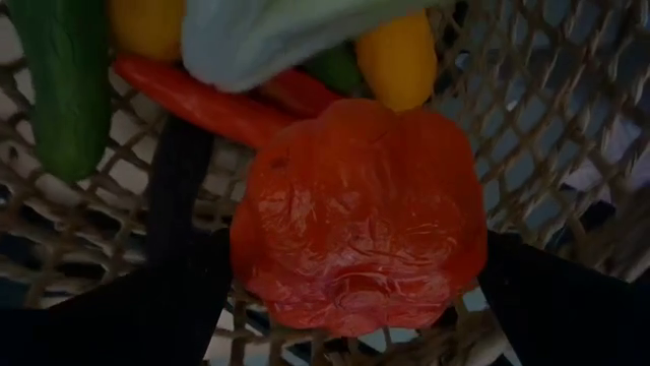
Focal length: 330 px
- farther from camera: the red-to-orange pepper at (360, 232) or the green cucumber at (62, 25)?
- the green cucumber
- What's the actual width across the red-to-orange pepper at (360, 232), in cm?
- It's about 7.3 cm across.
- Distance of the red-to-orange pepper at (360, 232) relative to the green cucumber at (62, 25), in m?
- They're about 0.169 m apart.
